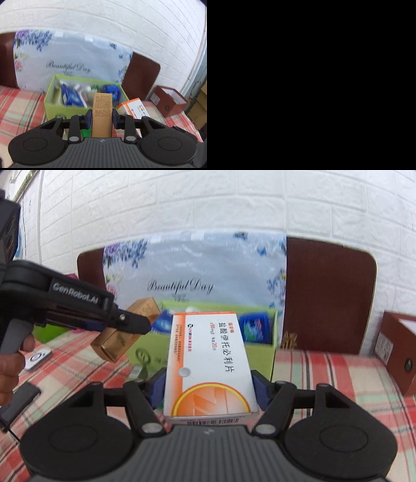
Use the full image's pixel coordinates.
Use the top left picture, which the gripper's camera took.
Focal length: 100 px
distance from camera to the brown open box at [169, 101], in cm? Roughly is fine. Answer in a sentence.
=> From the viewpoint of this photo, the brown open box at [169, 101] is 42 cm away.
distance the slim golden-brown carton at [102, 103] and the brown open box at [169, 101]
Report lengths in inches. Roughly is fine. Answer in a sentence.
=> A straight line from the slim golden-brown carton at [102, 103] to the brown open box at [169, 101] would be 18 in long.
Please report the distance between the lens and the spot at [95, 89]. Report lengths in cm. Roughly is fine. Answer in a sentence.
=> The spot at [95, 89] sits 39 cm from the camera.
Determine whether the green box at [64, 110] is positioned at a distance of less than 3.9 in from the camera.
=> no
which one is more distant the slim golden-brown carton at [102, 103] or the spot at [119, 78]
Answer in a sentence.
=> Looking at the slim golden-brown carton at [102, 103] and the spot at [119, 78], the one further back is the spot at [119, 78].
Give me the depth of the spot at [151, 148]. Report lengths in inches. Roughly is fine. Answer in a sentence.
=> The spot at [151, 148] is at a depth of 2 in.
